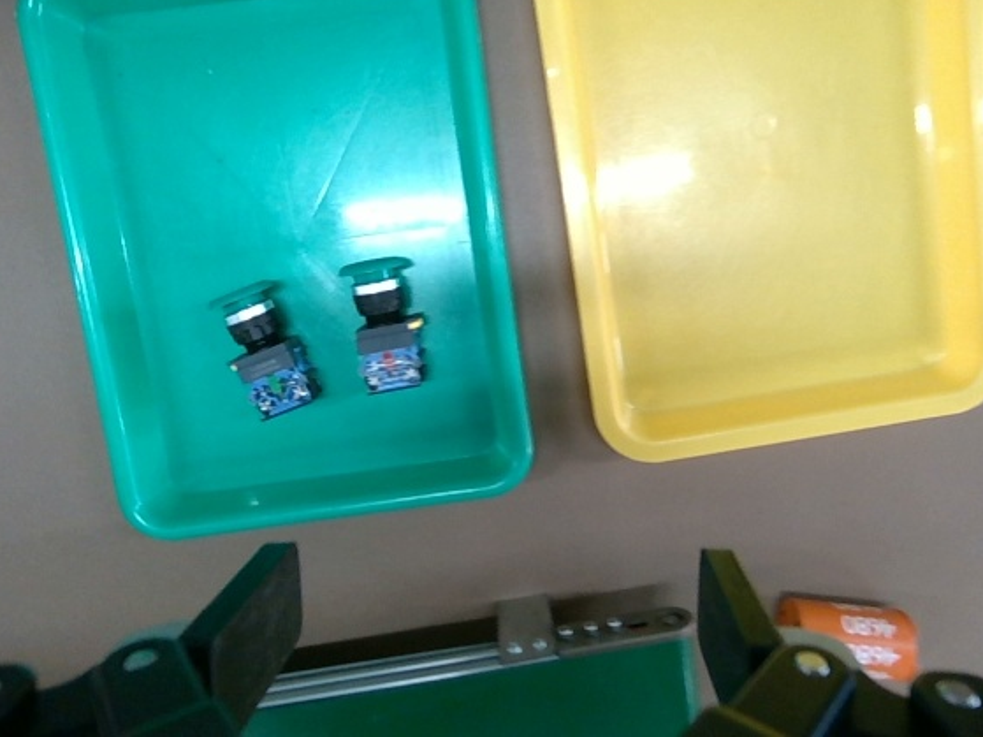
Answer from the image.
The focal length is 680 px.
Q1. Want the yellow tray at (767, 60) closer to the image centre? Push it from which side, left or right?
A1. right

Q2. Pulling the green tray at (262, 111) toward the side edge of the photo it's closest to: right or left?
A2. left

